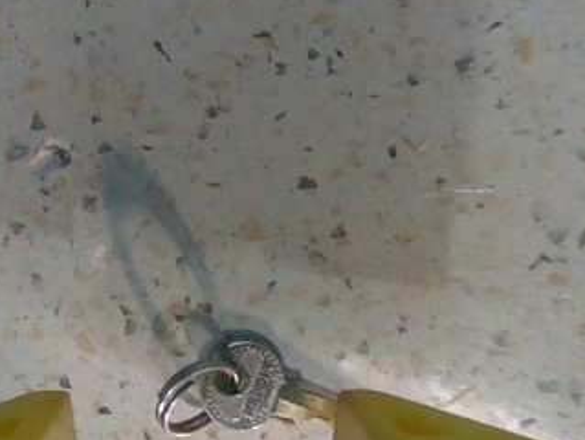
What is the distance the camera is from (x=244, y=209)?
115 mm

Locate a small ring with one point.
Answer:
[182,402]

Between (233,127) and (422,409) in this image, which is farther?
(233,127)

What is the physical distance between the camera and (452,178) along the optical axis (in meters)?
0.11

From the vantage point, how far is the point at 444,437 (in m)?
0.08

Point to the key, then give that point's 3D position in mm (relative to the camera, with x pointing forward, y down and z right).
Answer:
[246, 384], at (123, 27, -8)

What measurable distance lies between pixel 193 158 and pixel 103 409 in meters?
0.05

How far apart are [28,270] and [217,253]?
0.109 feet

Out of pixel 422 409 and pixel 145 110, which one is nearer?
pixel 422 409

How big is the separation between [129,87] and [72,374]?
5.2 centimetres

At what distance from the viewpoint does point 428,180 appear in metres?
0.11

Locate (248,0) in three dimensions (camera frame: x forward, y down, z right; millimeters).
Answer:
(105, -33, -7)

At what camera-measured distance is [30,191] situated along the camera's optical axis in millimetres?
115

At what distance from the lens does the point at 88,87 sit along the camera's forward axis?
11.0 cm

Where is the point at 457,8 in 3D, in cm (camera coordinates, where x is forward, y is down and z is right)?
(10.5, -3.1, 2.4)

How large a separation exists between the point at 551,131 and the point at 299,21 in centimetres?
4.0

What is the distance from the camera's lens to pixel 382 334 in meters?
0.12

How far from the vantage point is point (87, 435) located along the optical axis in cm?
12.8

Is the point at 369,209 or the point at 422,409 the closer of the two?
the point at 422,409
